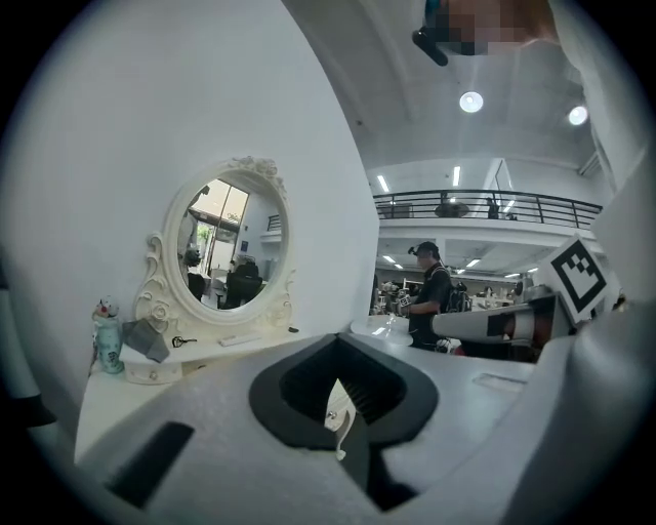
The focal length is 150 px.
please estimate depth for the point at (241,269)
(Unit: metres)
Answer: Roughly 0.612m.
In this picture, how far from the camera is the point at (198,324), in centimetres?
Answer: I'd estimate 42.5cm.
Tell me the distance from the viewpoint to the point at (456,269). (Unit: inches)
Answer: Somewhere near 163.2in.
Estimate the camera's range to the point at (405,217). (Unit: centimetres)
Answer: Estimated at 360.1cm.
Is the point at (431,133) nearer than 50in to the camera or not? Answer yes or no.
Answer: no
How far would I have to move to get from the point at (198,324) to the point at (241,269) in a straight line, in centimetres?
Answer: Roughly 28.0cm.
